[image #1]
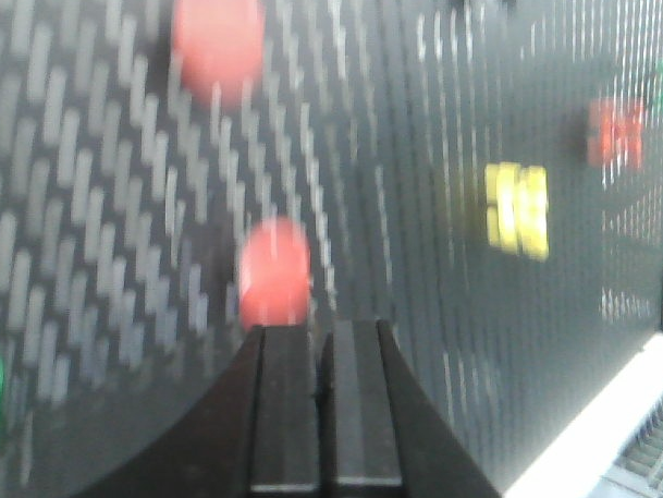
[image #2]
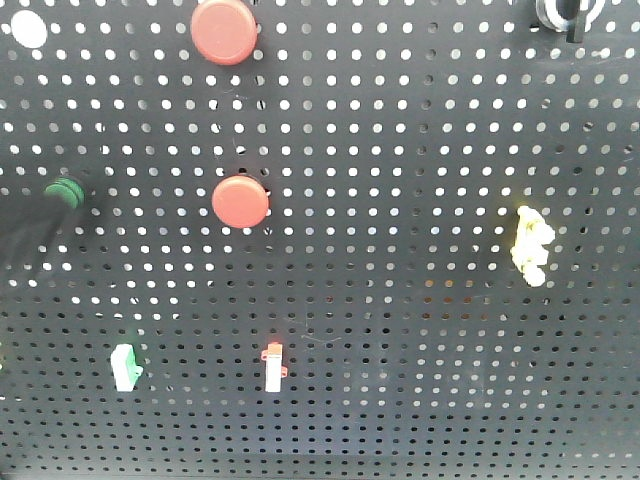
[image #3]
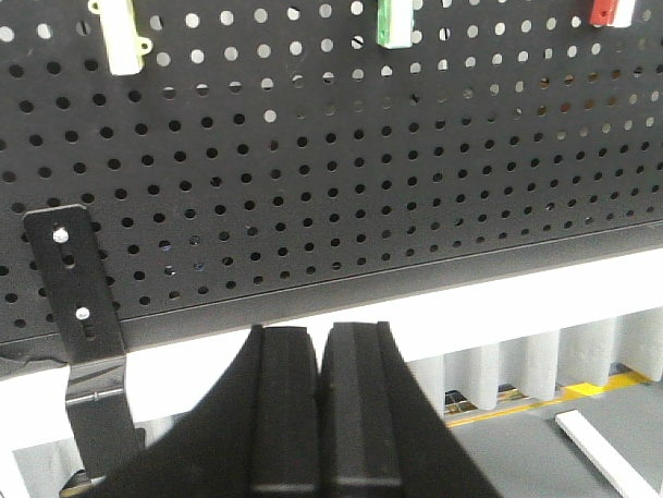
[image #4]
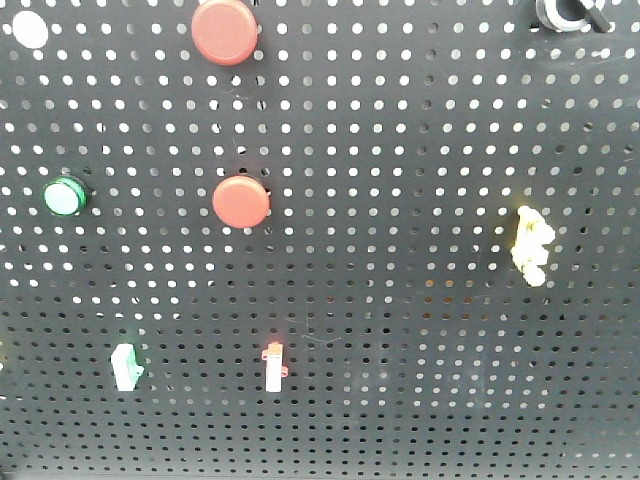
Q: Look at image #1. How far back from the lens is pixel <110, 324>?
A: 0.228 m
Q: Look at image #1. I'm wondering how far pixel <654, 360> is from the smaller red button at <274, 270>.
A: 0.620 m
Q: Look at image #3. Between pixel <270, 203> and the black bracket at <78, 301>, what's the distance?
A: 0.114 m
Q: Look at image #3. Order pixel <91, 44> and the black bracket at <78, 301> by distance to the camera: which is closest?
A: pixel <91, 44>
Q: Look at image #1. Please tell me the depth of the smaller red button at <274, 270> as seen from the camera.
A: 0.244 m
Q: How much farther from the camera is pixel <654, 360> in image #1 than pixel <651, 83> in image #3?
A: 0.353 m
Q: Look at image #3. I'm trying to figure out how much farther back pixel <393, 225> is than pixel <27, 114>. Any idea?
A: 0.076 m
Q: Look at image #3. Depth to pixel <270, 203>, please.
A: 0.295 m
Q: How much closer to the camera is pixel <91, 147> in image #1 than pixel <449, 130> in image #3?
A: 0.092 m
